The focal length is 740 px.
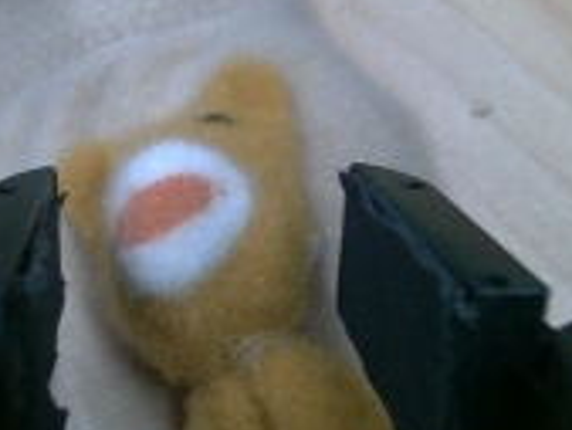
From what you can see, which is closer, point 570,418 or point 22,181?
point 570,418

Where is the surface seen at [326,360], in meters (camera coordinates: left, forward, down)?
(-0.004, 0.093, 0.018)

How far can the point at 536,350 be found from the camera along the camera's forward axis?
0.073m

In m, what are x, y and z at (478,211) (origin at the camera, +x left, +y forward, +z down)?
(-0.039, 0.163, -0.001)

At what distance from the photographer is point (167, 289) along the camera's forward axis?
100 mm

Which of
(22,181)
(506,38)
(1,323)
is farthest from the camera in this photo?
(506,38)

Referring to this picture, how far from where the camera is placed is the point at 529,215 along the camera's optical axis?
0.164 meters

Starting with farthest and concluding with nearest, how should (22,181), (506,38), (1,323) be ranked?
(506,38) > (22,181) > (1,323)

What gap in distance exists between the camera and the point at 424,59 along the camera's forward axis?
0.177 m

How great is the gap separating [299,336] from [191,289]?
17 mm

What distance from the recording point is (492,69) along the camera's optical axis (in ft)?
0.578

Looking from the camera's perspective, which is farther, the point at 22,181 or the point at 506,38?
the point at 506,38

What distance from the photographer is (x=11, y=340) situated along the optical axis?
6.6cm

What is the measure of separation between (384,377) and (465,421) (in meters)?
0.013

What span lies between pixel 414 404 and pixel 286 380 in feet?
0.054

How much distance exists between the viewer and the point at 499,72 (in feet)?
0.578

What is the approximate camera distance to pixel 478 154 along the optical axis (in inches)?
6.64

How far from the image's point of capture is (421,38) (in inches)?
7.05

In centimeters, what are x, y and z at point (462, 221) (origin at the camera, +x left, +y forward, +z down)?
(-1.8, 8.5, 0.1)

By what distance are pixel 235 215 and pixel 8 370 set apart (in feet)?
0.143

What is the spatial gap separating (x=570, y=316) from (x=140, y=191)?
95 millimetres

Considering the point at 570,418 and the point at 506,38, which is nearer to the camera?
the point at 570,418

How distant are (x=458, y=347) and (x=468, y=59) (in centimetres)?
11.8
